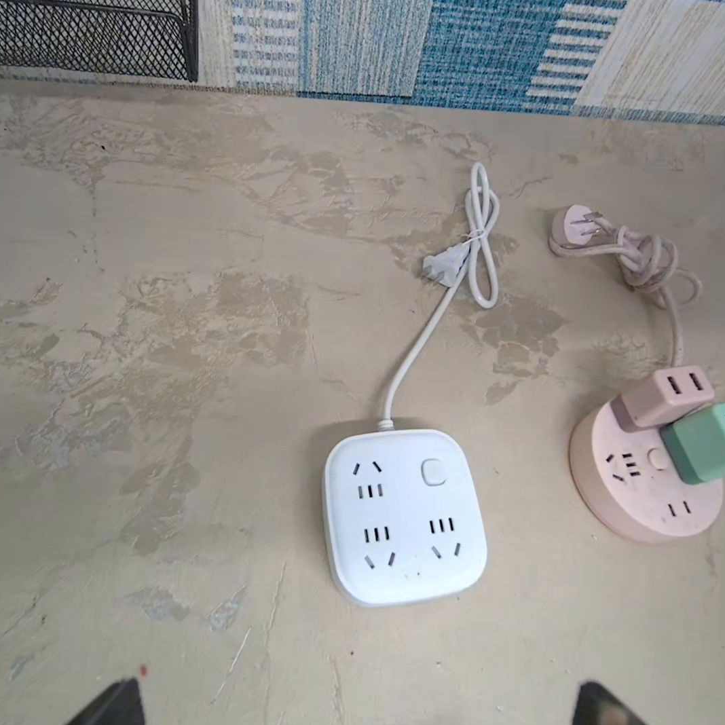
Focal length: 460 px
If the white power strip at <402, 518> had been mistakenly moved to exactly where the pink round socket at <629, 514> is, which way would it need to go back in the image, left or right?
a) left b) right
a
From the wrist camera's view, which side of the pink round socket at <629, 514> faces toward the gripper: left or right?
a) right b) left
b
